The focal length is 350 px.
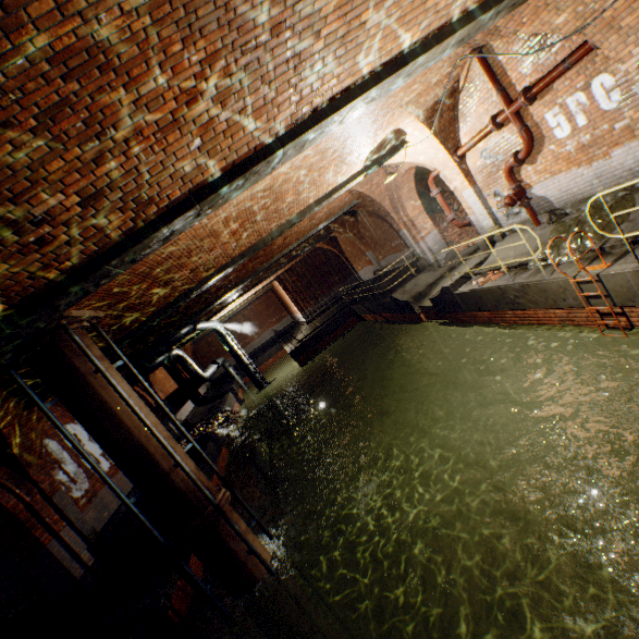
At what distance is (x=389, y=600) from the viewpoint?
29.7ft

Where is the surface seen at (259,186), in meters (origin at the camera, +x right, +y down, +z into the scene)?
(-1.12, -2.48, 6.59)

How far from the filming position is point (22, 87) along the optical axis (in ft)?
7.19

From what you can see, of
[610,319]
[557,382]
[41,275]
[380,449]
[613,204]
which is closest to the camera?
[41,275]

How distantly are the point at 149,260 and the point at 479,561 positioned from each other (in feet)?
33.9

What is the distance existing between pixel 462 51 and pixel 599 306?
532 cm

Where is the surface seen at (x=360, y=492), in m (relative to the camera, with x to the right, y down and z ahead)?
(1.70, 7.09, 14.07)

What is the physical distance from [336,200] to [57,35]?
12.0 metres

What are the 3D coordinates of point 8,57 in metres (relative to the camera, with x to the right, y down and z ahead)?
(-1.74, -1.47, 2.00)

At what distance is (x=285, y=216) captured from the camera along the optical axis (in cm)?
904

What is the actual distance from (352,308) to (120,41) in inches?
811

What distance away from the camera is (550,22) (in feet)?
19.1

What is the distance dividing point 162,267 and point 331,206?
26.9 feet

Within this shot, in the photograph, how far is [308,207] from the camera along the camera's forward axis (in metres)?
9.44

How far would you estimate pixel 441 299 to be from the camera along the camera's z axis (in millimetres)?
11341

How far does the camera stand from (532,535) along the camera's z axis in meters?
8.24

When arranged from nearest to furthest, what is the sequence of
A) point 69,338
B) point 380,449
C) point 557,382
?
1. point 69,338
2. point 557,382
3. point 380,449

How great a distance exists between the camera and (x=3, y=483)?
7.82 meters

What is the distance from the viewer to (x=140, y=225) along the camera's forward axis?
4067 mm

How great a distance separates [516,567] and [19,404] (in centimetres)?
1215

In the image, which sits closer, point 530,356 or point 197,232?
point 197,232

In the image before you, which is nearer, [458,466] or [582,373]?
[582,373]

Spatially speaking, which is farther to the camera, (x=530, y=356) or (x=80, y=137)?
(x=530, y=356)
